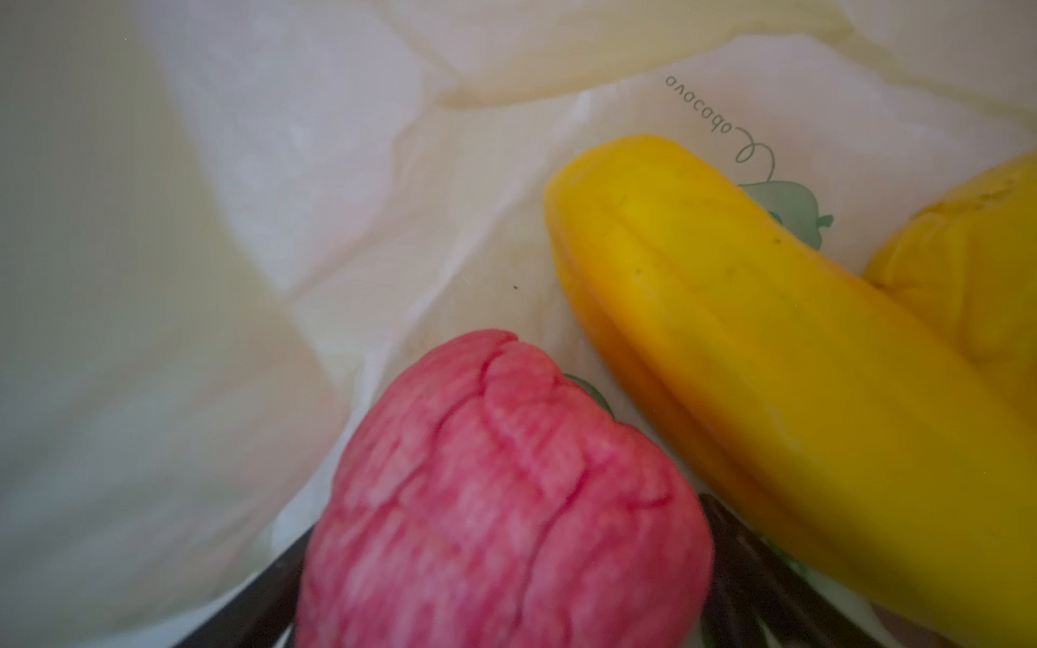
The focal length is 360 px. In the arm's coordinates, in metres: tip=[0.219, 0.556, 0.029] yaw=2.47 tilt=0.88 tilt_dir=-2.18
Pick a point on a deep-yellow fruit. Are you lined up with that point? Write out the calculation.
Deep-yellow fruit: at (757, 348)
Going straight down, the gripper lands at: (523, 511)
Offset right in the picture: about 0.050 m
Offset up in the picture: about 0.030 m
Picture right, in the arm's axes = (cos(yaw), sin(yaw)) = (cos(2.47), sin(2.47)) = (-0.783, 0.622)
Picture up, in the arm's axes = (-sin(yaw), cos(yaw)) = (-0.622, -0.783)
Move = offset right * picture right + offset up * picture up = 0.050 * (-0.783, 0.622) + 0.030 * (-0.622, -0.783) = (-0.058, 0.008) m
New position = tip + move = (0.219, 0.556) + (-0.058, 0.008) = (0.161, 0.564) m
Distance to move = sqrt((-0.058)^2 + 0.008^2) = 0.059 m
Lined up (within 0.02 m)? 0.059 >= 0.02, so no
